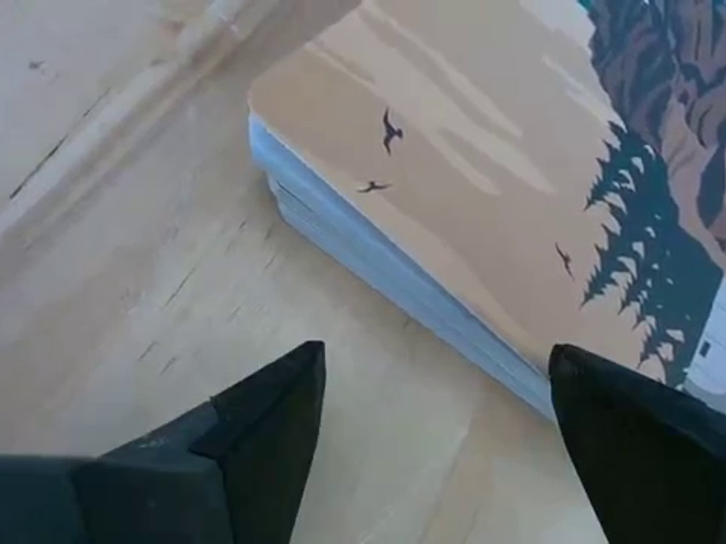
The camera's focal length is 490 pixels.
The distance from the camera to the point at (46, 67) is 14 centimetres.
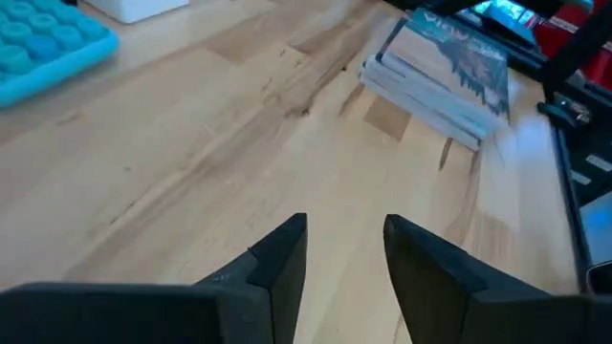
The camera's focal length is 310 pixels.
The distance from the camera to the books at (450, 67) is 37 centimetres.
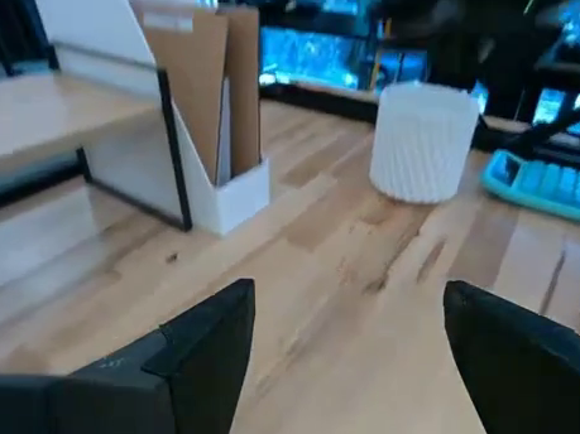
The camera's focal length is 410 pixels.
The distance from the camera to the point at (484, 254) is 44 centimetres.
